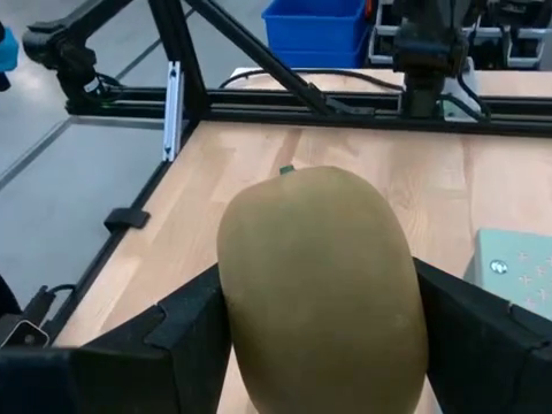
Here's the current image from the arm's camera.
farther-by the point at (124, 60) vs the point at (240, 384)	8.4 feet
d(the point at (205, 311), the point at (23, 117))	9.8 feet
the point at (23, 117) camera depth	8.1 feet
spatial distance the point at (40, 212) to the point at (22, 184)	1.0 feet
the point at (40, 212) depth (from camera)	5.7 feet
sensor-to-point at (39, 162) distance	6.7 feet
